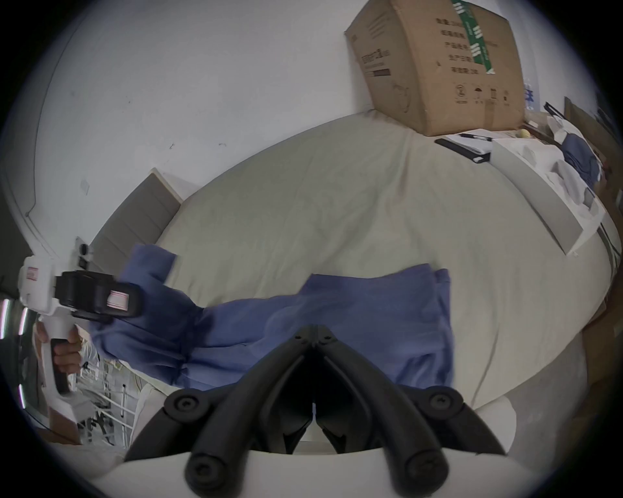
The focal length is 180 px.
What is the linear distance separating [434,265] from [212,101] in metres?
1.27

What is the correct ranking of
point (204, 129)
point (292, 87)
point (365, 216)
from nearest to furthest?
point (365, 216) → point (292, 87) → point (204, 129)

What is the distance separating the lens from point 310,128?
911mm

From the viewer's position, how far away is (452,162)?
30.7cm

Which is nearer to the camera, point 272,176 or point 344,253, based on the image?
point 344,253

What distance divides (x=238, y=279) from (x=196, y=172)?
1170 mm

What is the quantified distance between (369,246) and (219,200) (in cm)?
67.3

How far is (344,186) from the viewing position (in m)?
0.39

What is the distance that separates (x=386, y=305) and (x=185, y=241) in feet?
2.31

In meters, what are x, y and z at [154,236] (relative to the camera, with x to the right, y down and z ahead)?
(-1.021, -0.086, 0.919)

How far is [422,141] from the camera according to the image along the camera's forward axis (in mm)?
402

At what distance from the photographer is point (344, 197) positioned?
0.37 meters

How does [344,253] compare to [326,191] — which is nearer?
[344,253]

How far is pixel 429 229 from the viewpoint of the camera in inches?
9.50

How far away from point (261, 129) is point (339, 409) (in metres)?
1.20

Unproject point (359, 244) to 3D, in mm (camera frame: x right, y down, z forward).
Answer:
(74, -7, 278)

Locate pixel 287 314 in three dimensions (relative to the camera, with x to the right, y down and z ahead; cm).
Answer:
(-2.9, 8.1, 21.9)

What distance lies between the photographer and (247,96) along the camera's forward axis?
0.76 m

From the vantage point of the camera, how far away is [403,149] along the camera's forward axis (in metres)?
0.40

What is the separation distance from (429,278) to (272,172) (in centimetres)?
61.2

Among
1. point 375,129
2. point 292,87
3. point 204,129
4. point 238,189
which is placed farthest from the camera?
point 204,129

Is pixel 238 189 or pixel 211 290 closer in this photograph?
pixel 211 290

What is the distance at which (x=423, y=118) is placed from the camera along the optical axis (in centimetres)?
39.8
